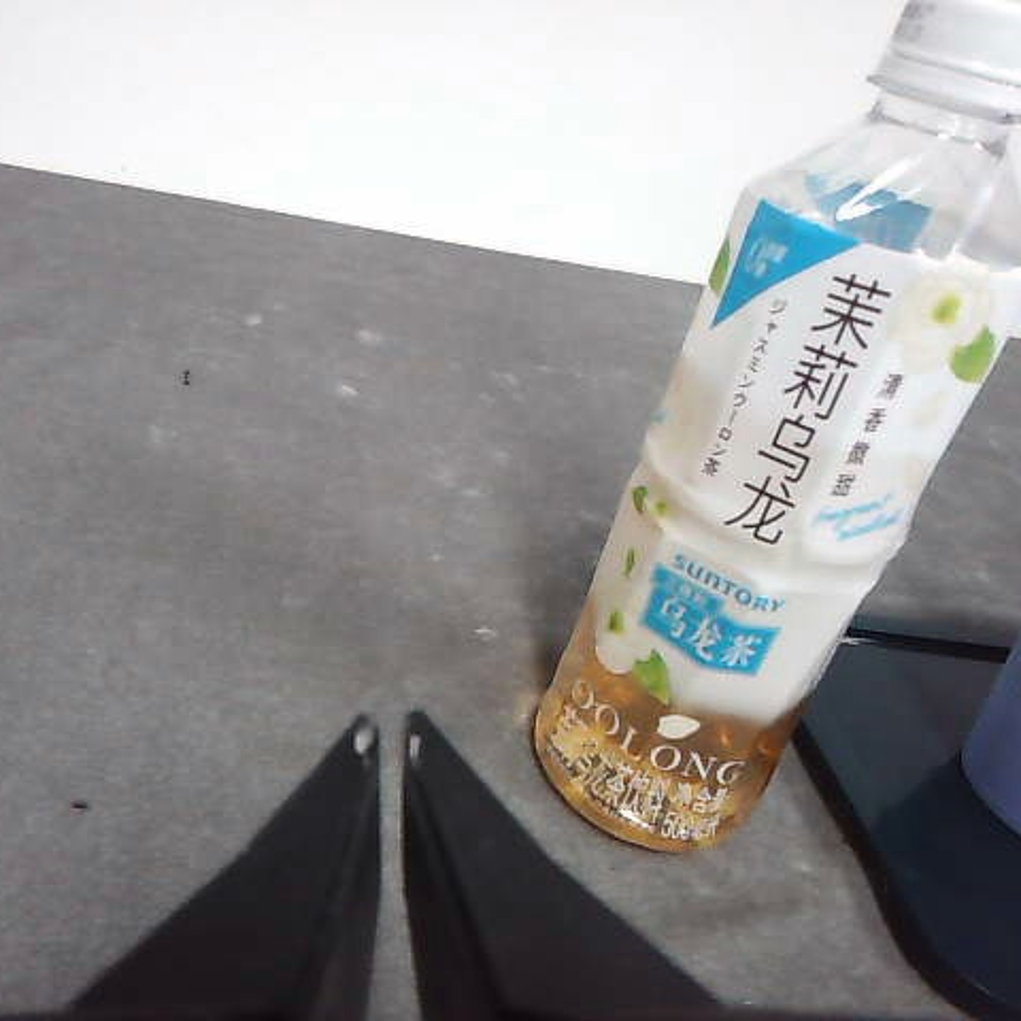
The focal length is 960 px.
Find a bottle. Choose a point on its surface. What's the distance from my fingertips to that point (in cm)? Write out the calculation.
Where the fingertips would meet: pixel (400, 744), depth ≈ 12.3 cm
Bottle: pixel (875, 271), depth ≈ 18.4 cm
Forward = object depth − fingertip depth = 18.4 − 12.3 = 6.1 cm
Right of the fingertips ≈ 9.0 cm
Down from the fingertips ≈ -7.5 cm
Distance = √(forward² + right² + down²) = √(6.1² + 9.0² + (-7.5)²) = 13.2 cm
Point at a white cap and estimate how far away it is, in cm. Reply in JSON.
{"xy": [975, 54], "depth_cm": 17.5}
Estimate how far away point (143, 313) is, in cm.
50.4
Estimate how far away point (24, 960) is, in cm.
21.2
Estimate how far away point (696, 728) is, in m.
0.246
